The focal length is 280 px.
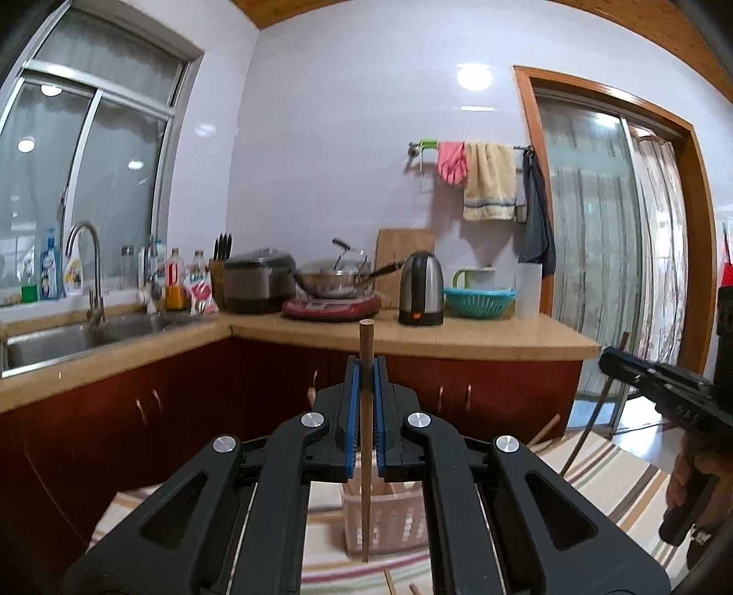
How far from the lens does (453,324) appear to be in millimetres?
906

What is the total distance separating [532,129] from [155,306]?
1.909 meters

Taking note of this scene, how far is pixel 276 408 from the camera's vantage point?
2.874 ft

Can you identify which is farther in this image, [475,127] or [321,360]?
[475,127]

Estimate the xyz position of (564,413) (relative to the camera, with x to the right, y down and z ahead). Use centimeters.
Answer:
(57.3, 34.0, 61.9)

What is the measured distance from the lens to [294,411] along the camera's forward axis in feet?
2.793

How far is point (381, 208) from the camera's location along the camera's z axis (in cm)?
128.9

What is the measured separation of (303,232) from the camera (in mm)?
1413

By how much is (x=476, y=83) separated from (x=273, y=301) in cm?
146.4

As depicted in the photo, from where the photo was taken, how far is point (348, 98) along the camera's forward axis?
1.275 m

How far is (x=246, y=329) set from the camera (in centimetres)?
86.0

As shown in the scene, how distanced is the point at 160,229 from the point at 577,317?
2.283 meters

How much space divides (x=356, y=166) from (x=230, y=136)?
0.936 metres

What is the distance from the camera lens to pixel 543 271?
1.029 m

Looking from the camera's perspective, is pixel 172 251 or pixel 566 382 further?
pixel 172 251

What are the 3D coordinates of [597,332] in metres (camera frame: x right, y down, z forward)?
(1.325, 0.213, 1.213)

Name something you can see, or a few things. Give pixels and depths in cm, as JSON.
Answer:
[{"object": "white basket", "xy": [385, 517], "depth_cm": 24.6}]

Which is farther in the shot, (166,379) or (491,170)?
(491,170)
